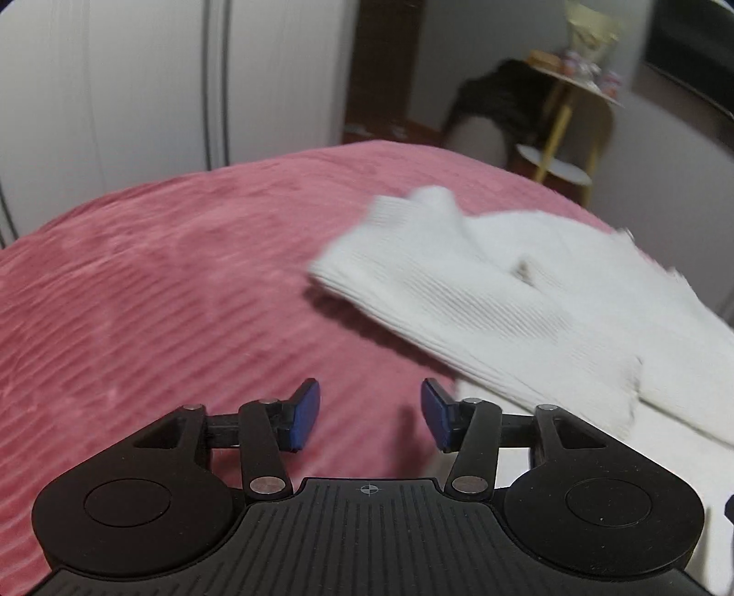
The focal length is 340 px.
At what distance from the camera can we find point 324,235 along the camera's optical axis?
285 mm

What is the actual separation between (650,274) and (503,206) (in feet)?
0.667

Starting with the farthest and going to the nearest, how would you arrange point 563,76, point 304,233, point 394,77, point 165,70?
1. point 394,77
2. point 563,76
3. point 165,70
4. point 304,233

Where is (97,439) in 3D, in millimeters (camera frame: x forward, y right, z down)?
(135, -150, 77)

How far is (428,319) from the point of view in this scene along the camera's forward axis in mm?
217

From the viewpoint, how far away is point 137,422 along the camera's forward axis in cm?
15.0

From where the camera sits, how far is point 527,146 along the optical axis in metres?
1.405

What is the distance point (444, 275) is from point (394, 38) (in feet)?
8.676

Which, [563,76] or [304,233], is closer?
[304,233]

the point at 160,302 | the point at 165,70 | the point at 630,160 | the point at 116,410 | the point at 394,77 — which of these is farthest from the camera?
the point at 394,77

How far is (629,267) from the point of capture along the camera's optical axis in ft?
0.980

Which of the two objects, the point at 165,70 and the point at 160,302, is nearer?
the point at 160,302

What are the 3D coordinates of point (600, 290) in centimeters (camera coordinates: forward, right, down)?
(26.7, 21.9, -1.1)

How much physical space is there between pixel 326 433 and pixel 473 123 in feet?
5.528

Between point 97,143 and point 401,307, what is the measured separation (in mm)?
1061

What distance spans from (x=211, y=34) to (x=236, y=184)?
81.9 cm

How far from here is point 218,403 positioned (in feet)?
0.559

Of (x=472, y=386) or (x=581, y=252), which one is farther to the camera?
(x=581, y=252)

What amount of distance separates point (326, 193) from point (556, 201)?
312 mm

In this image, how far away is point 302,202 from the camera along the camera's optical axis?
32.3cm

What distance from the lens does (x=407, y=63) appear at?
203.5cm

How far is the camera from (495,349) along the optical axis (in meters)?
0.213

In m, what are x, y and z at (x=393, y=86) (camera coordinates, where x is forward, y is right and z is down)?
(2.226, 0.203, -1.644)
